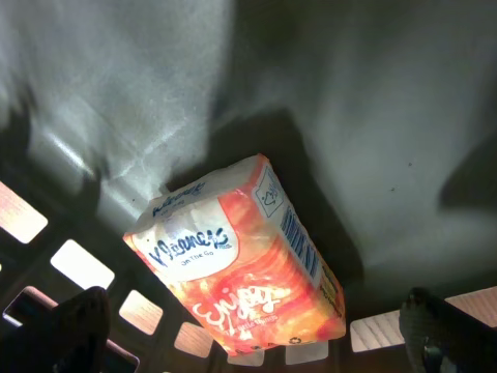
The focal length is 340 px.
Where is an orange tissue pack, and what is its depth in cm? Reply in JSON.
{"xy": [220, 238], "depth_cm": 10.5}
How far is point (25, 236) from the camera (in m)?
0.126
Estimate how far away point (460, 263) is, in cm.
11.9
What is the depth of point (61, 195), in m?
0.139
